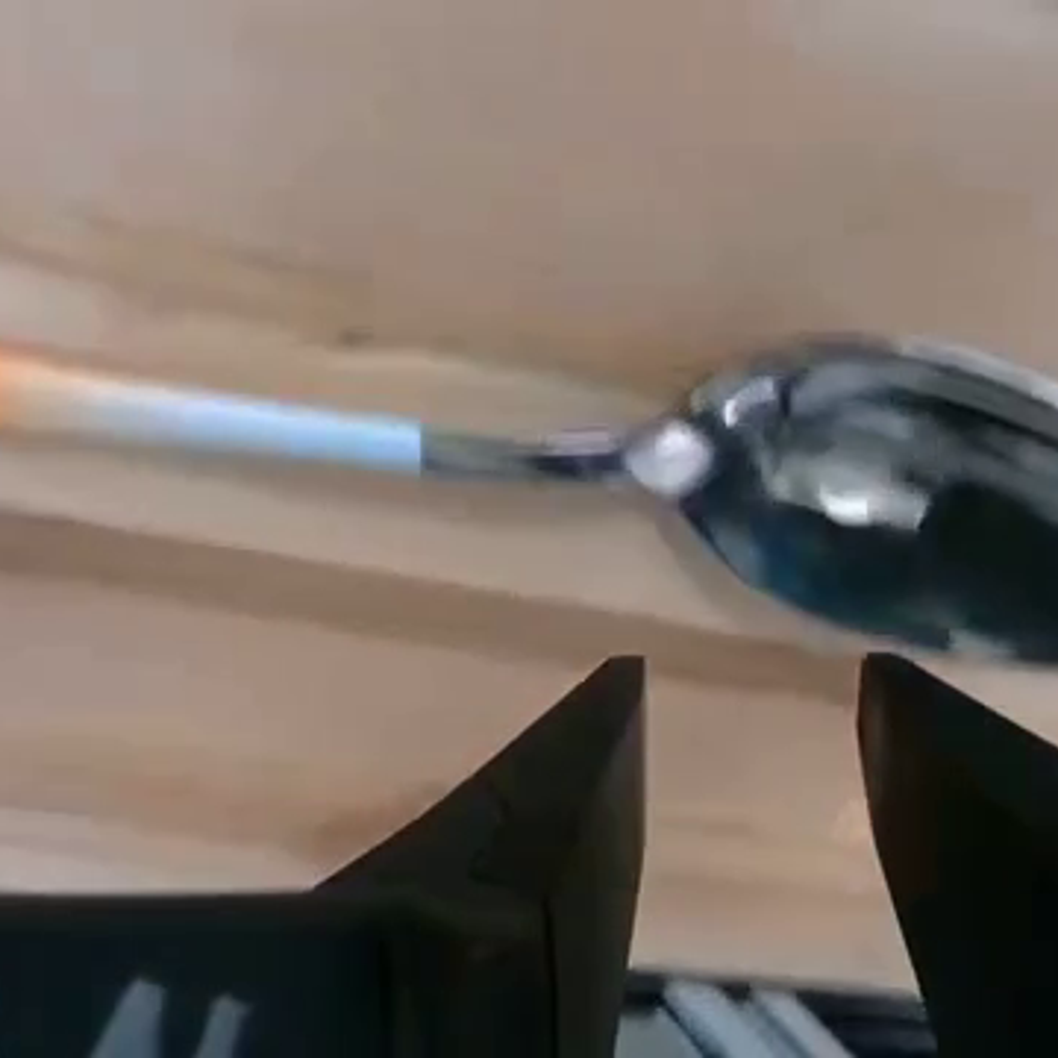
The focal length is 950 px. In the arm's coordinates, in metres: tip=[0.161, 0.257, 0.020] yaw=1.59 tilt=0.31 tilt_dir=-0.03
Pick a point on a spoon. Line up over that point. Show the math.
Spoon: at (900, 480)
Spot straight below the gripper: (758, 574)
Offset right in the image: about 0.016 m
Offset up in the image: about 0.015 m
Image right, in the arm's axes = (cos(yaw), sin(yaw)) = (cos(1.59), sin(1.59)) = (-0.019, 1.000)
Image up, in the arm's axes = (-sin(yaw), cos(yaw)) = (-1.000, -0.019)
Move = offset right * image right + offset up * image up = 0.016 * (-0.019, 1.000) + 0.015 * (-1.000, -0.019) = (-0.015, 0.016) m
Target = tip + move = (0.161, 0.257) + (-0.015, 0.016) = (0.146, 0.273) m
Distance to move = sqrt((-0.015)^2 + 0.016^2) = 0.022 m
Lined up before moving (within 0.02 m)? 0.022 >= 0.02, so no
